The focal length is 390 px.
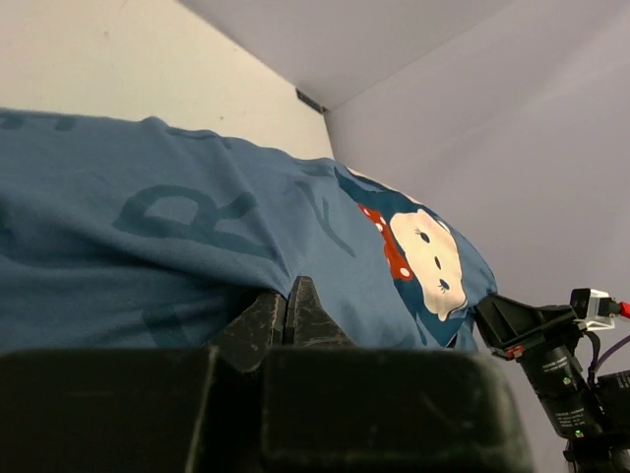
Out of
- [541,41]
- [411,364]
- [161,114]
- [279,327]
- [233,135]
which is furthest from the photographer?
[541,41]

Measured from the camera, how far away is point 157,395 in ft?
0.106

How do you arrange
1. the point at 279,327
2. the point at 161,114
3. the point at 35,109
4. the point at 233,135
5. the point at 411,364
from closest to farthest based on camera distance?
the point at 411,364, the point at 279,327, the point at 35,109, the point at 161,114, the point at 233,135

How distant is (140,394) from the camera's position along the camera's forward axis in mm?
32

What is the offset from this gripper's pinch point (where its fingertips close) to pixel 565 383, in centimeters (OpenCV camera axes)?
(29.9, 14.7, 28.6)

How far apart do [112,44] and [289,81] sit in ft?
1.609

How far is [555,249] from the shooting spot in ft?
2.426

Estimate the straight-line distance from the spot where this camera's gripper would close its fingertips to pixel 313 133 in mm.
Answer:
856

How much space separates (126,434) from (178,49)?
28.68 inches

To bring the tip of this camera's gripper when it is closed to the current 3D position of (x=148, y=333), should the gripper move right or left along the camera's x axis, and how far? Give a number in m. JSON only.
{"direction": "left", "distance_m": 0.051}

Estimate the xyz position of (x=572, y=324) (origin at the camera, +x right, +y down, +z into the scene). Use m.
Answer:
(0.296, 0.094, 0.428)

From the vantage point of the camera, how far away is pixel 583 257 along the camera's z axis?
0.712m

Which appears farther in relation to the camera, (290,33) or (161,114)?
(290,33)

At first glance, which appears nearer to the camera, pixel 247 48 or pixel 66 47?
pixel 66 47

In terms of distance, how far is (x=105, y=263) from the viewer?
139 millimetres

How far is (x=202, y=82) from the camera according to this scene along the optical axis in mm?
665

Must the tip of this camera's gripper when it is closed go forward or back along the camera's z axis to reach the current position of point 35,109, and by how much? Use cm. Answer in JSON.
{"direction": "forward", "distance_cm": 26.3}

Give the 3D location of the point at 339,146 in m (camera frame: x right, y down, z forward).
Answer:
(0.086, -0.256, 1.054)

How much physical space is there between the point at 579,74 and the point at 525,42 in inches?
5.26

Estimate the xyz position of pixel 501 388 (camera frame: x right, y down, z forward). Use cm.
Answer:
(1.6, 1.3, 3.2)

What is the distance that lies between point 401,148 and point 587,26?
0.422 meters

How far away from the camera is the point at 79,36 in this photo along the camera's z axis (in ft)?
1.612

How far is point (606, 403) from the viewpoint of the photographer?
423 millimetres

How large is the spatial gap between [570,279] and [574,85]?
380 millimetres

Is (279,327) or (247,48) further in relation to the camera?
(247,48)

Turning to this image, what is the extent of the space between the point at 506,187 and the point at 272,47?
584mm

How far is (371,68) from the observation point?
38.02 inches
